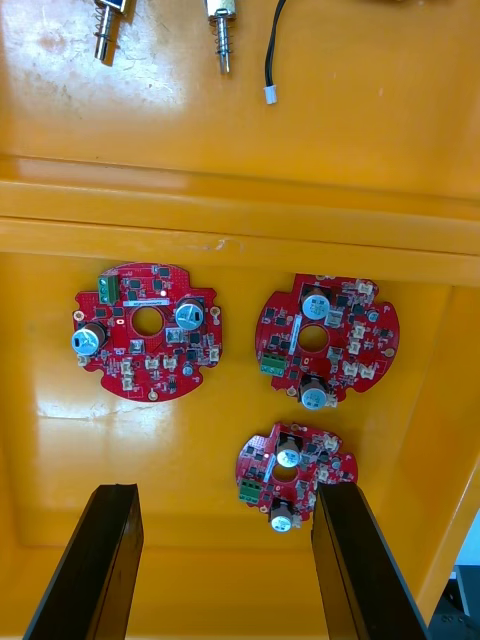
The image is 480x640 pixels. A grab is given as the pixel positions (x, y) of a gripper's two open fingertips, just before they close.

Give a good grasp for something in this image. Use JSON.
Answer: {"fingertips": [[175, 402], [197, 284]]}

